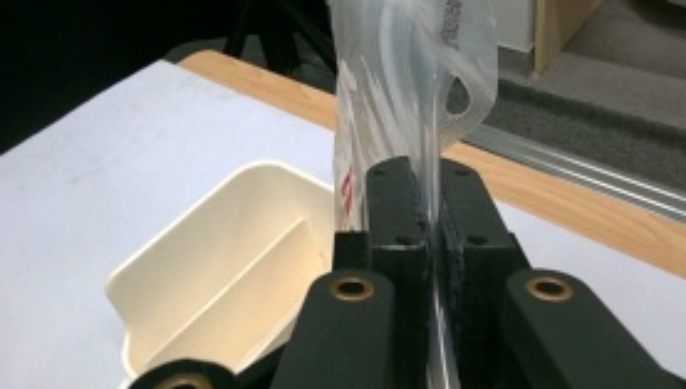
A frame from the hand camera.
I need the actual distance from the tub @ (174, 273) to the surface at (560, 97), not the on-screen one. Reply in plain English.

Approximately 52 inches.

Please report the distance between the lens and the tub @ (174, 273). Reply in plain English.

Close to 13 inches.

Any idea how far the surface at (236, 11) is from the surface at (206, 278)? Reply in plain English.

roughly 55 inches

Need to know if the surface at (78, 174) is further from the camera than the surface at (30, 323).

yes

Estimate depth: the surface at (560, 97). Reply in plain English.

It's roughly 56 inches from the lens.

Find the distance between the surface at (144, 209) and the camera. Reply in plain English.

Approximately 19 inches.

